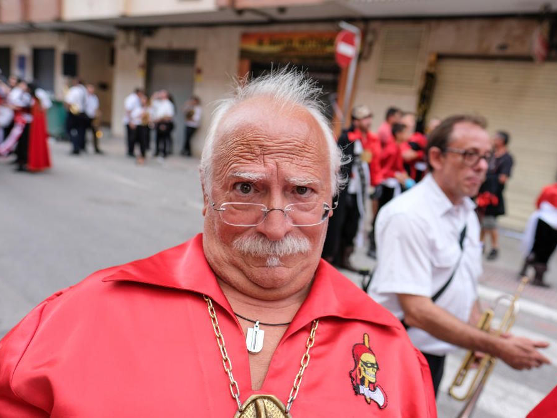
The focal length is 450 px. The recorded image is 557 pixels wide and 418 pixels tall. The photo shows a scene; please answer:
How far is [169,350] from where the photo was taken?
120 cm

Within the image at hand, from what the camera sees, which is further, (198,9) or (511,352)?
(198,9)

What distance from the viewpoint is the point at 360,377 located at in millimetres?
1302

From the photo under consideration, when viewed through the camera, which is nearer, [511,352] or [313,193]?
[313,193]

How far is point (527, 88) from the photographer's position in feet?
29.3

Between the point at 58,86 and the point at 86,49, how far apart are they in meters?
2.14

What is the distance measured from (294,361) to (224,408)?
0.24 metres

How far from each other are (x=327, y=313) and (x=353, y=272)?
4.38 metres

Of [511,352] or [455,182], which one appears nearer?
[511,352]

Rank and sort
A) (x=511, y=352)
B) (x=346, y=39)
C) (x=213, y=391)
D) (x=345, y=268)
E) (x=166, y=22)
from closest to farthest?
1. (x=213, y=391)
2. (x=511, y=352)
3. (x=345, y=268)
4. (x=346, y=39)
5. (x=166, y=22)

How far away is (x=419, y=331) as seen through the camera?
2087 millimetres

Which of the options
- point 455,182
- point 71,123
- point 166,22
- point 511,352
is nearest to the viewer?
point 511,352

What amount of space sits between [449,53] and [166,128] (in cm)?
791

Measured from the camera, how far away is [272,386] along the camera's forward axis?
1228 millimetres

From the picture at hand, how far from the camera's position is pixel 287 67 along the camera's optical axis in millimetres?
1749

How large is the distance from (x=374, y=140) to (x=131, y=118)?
7862 mm

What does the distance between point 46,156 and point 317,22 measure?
769 centimetres

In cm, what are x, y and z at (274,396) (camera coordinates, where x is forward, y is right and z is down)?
(120, -1, 50)

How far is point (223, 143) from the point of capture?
4.56ft

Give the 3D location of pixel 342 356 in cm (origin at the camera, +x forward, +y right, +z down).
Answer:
(133, 19, 44)

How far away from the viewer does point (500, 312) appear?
15.9 ft

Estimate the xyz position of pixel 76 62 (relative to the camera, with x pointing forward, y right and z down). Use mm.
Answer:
(19735, -8831, -6400)

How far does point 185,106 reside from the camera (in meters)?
15.8
